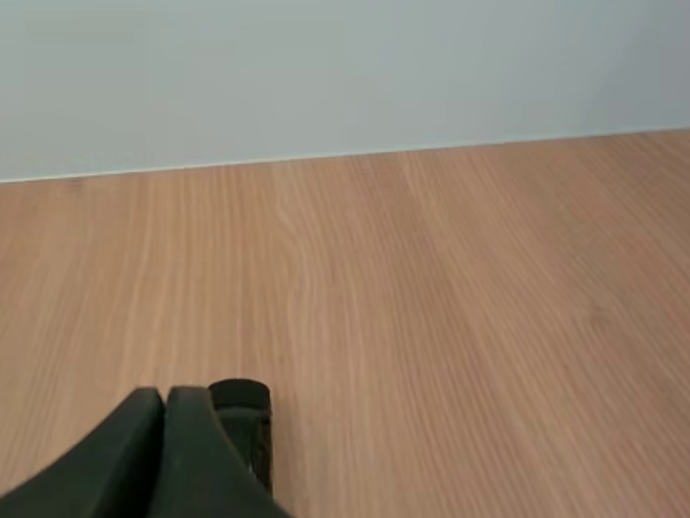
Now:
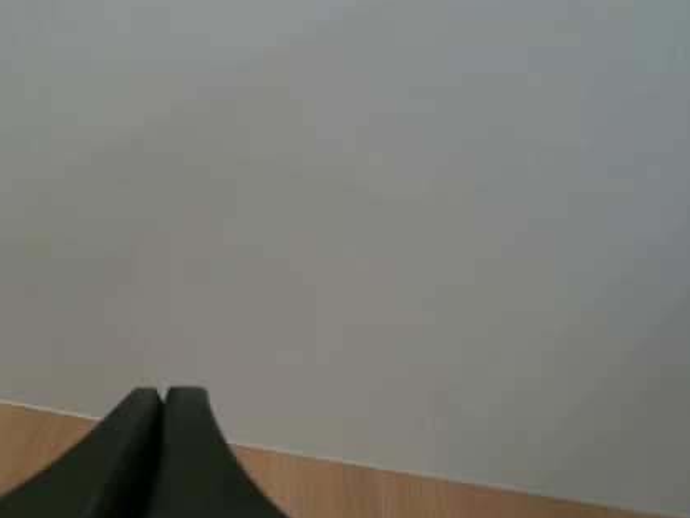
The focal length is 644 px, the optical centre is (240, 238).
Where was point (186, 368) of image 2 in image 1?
[146, 83]
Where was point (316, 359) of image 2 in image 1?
[296, 28]
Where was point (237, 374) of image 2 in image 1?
[208, 74]
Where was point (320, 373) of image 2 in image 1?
[304, 45]
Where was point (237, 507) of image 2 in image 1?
on the gripper
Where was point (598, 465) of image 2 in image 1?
[653, 82]
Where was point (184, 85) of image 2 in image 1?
out of view
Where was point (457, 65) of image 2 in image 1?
out of view
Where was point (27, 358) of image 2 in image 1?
out of view
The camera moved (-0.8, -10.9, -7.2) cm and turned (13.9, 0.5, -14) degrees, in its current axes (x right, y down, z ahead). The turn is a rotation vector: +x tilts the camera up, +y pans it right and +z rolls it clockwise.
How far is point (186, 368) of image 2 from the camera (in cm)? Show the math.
Match in image 1: (146, 83)
Lens distortion: small
Corrected for the turn = (146, 83) rotated by (-13.9, -0.5, 14) degrees = (164, 222)
Shift in y = 222 - 368 = -146 px
Pixels from centre = 222 - 238 = -16 px
Depth = (focal length * move down - pixels from centre * move ahead) / shift = (644 * (-10.9) - (-16) * (-7.2)) / (-146) = (-7019.6 - 115.2) / (-146) = -7134.8 / (-146) = 48.9 cm
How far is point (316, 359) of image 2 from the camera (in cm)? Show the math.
Match in image 1: (296, 28)
Lens distortion: small
Corrected for the turn = (296, 28) rotated by (-13.9, -0.5, 14) degrees = (316, 208)
Shift in y = 208 - 359 = -151 px
Pixels from centre = 208 - 238 = -30 px
Depth = (focal length * move down - pixels from centre * move ahead) / shift = (644 * (-10.9) - (-30) * (-7.2)) / (-151) = (-7019.6 - 216) / (-151) = -7235.6 / (-151) = 47.9 cm
